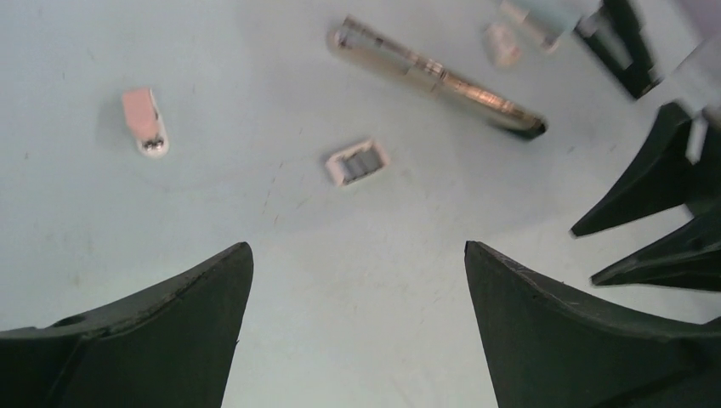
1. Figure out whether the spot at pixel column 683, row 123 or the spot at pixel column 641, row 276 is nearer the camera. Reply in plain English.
In the depth comparison of the spot at pixel column 641, row 276 and the spot at pixel column 683, row 123, the closer one is the spot at pixel column 683, row 123.
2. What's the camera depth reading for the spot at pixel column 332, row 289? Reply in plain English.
The spot at pixel column 332, row 289 lies at roughly 0.356 metres from the camera.
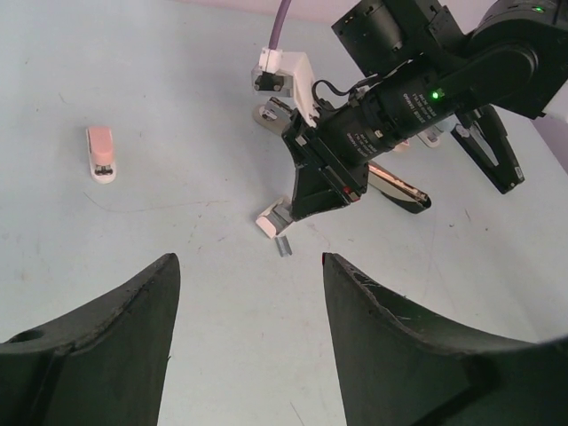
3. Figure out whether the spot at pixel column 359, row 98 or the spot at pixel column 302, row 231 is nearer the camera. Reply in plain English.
In the depth comparison of the spot at pixel column 302, row 231 and the spot at pixel column 359, row 98, the closer one is the spot at pixel column 359, row 98.
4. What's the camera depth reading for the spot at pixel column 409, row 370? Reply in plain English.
The spot at pixel column 409, row 370 lies at roughly 0.068 metres from the camera.
